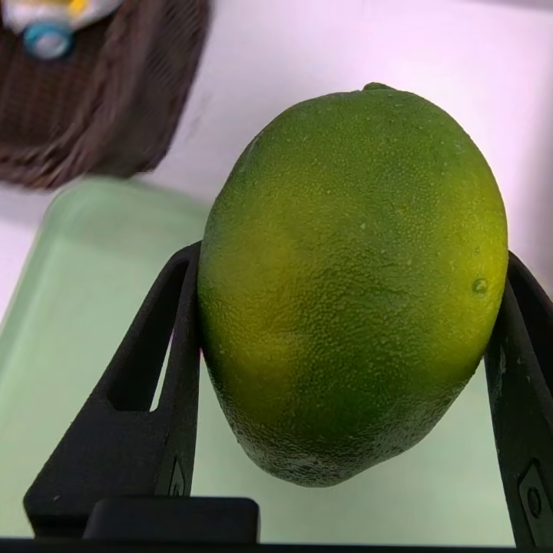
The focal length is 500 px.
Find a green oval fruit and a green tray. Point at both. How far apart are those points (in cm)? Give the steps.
Green oval fruit: at (355, 246), depth: about 8.4 cm
Green tray: at (427, 500), depth: about 24.4 cm
Offset across the image: about 12.7 cm
Depth offset = 24.4 - 8.4 = 16.0 cm
Straight-line distance = sqrt(offset across the image^2 + depth offset^2) = sqrt(12.7^2 + 16.0^2) = 20.4 cm
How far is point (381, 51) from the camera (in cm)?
29.8
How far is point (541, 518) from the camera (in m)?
0.079
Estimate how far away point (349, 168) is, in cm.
8.8
